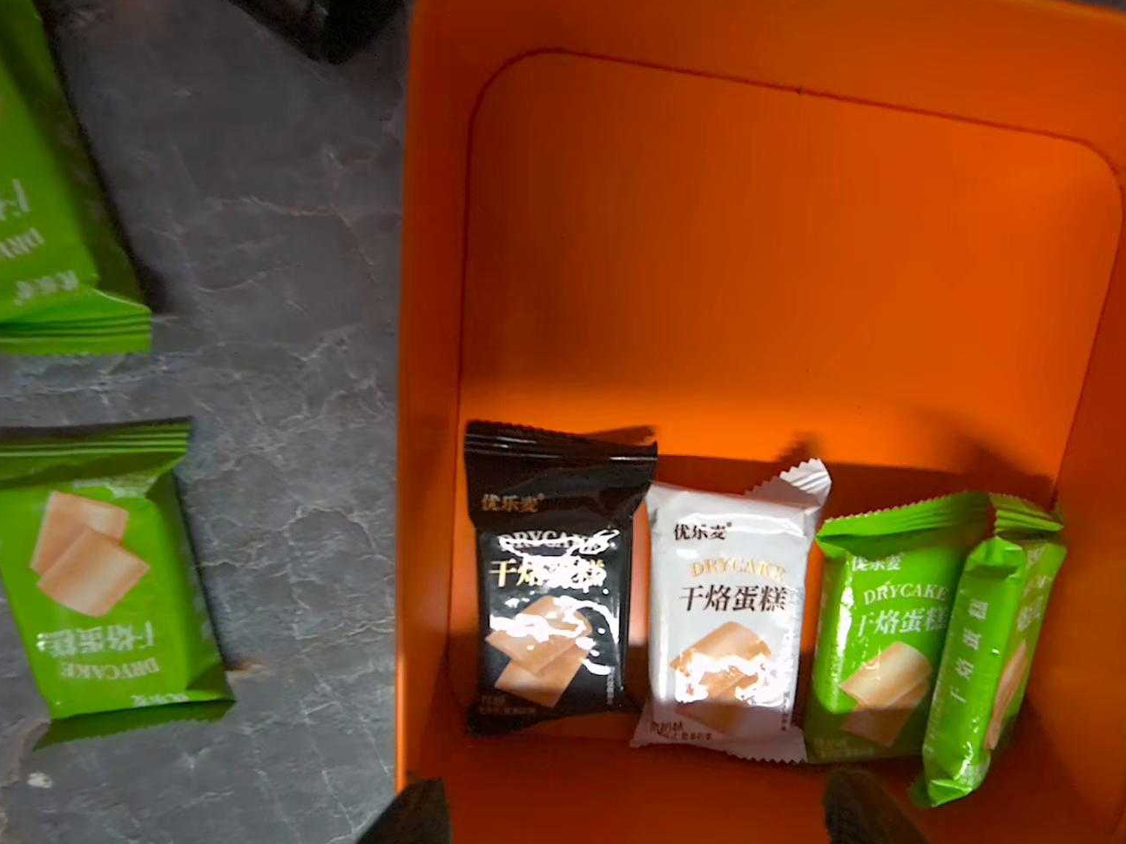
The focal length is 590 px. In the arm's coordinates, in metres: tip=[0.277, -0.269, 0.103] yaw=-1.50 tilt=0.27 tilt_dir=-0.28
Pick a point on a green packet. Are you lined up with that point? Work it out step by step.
Green packet: pixel (1014, 566)
Where the gripper would land: (616, 605)
Offset right in the picture ~ 0.102 m
Offset up in the picture ~ 0.015 m
Picture right, in the arm's axes = (cos(yaw), sin(yaw)) = (cos(-1.50), sin(-1.50)) = (0.071, -0.997)
Picture up, in the arm's axes = (-sin(yaw), cos(yaw)) = (0.997, 0.071)
Move = offset right * picture right + offset up * picture up = 0.102 * (0.071, -0.997) + 0.015 * (0.997, 0.071) = (0.022, -0.101) m
Goal = tip + move = (0.277, -0.269) + (0.022, -0.101) = (0.299, -0.370) m
Length of the move = sqrt(0.022**2 + (-0.101)**2) = 0.103 m
Lined up (within 0.02 m)? 0.103 >= 0.02, so no
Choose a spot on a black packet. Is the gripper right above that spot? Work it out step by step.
Black packet: pixel (555, 489)
Where the gripper would land: (616, 605)
Offset right in the picture ~ -0.016 m
Offset up in the picture ~ 0.031 m
Picture right, in the arm's axes = (cos(yaw), sin(yaw)) = (cos(-1.50), sin(-1.50)) = (0.071, -0.997)
Picture up, in the arm's axes = (-sin(yaw), cos(yaw)) = (0.997, 0.071)
Move = offset right * picture right + offset up * picture up = -0.016 * (0.071, -0.997) + 0.031 * (0.997, 0.071) = (0.030, 0.018) m
Goal = tip + move = (0.277, -0.269) + (0.030, 0.018) = (0.307, -0.251) m
Length of the move = sqrt(0.030**2 + 0.018**2) = 0.035 m
Lined up (within 0.02 m)? 0.035 >= 0.02, so no
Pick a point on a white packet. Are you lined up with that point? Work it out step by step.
White packet: pixel (729, 544)
Where the gripper would land: (616, 605)
Offset right in the picture ~ 0.032 m
Offset up in the picture ~ 0.016 m
Picture right, in the arm's axes = (cos(yaw), sin(yaw)) = (cos(-1.50), sin(-1.50)) = (0.071, -0.997)
Picture up, in the arm's axes = (-sin(yaw), cos(yaw)) = (0.997, 0.071)
Move = offset right * picture right + offset up * picture up = 0.032 * (0.071, -0.997) + 0.016 * (0.997, 0.071) = (0.018, -0.031) m
Goal = tip + move = (0.277, -0.269) + (0.018, -0.031) = (0.295, -0.300) m
Length of the move = sqrt(0.018**2 + (-0.031)**2) = 0.036 m
Lined up (within 0.02 m)? 0.036 >= 0.02, so no
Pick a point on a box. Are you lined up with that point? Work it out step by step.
Box: pixel (950, 231)
Where the gripper would land: (616, 605)
Offset right in the picture ~ 0.097 m
Offset up in the picture ~ 0.096 m
Picture right, in the arm's axes = (cos(yaw), sin(yaw)) = (cos(-1.50), sin(-1.50)) = (0.071, -0.997)
Picture up, in the arm's axes = (-sin(yaw), cos(yaw)) = (0.997, 0.071)
Move = offset right * picture right + offset up * picture up = 0.097 * (0.071, -0.997) + 0.096 * (0.997, 0.071) = (0.103, -0.090) m
Goal = tip + move = (0.277, -0.269) + (0.103, -0.090) = (0.380, -0.359) m
Length of the move = sqrt(0.103**2 + (-0.090)**2) = 0.137 m
Lined up (within 0.02 m)? 0.137 >= 0.02, so no
